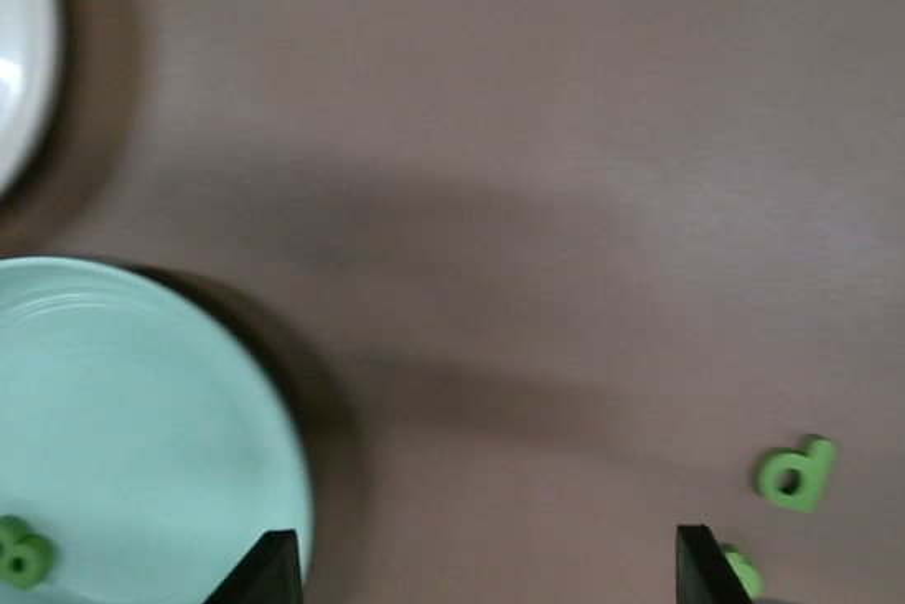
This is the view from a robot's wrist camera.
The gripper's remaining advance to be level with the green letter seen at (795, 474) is 10.1 cm.
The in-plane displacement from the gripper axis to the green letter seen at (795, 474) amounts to 12.3 cm right and 2.4 cm down.
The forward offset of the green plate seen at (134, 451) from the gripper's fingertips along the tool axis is 10.9 cm.
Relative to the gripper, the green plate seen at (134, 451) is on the left.
